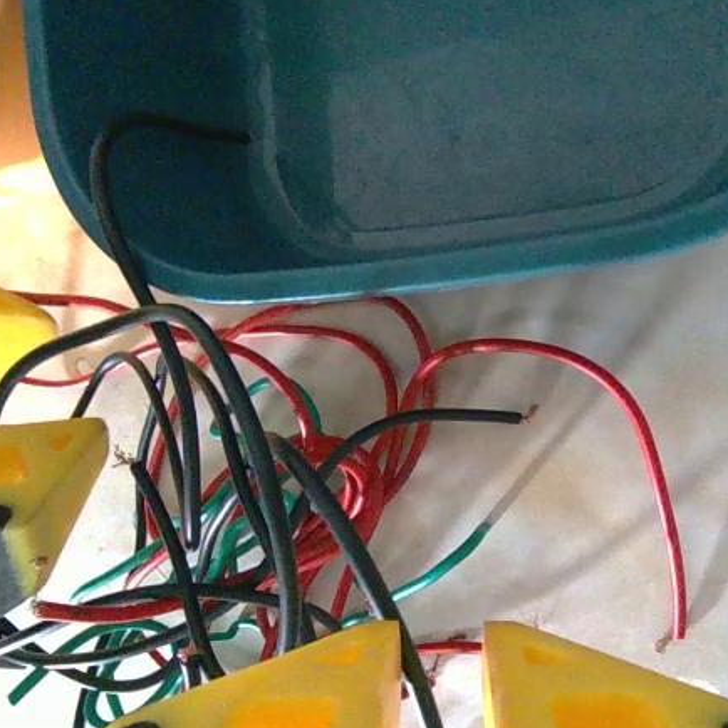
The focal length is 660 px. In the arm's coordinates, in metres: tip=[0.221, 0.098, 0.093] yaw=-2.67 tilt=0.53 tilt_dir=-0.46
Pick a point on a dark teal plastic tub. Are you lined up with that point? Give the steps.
Dark teal plastic tub: pixel (447, 141)
Going straight down, the gripper lands at: (545, 528)
Offset right in the picture ≈ -0.026 m
Offset up in the picture ≈ 0.102 m
Picture right, in the arm's axes = (cos(yaw), sin(yaw)) = (cos(-2.67), sin(-2.67)) = (-0.891, -0.454)
Picture up, in the arm's axes = (-sin(yaw), cos(yaw)) = (0.454, -0.891)
Move = offset right × picture right + offset up × picture up = -0.026 × (-0.891, -0.454) + 0.102 × (0.454, -0.891) = (0.069, -0.079) m
New position = tip + move = (0.221, 0.098) + (0.069, -0.079) = (0.290, 0.019) m
Length of the move = √(0.069² + (-0.079)²) = 0.105 m
Lined up (within 0.02 m)? 0.105 ≥ 0.02, so no
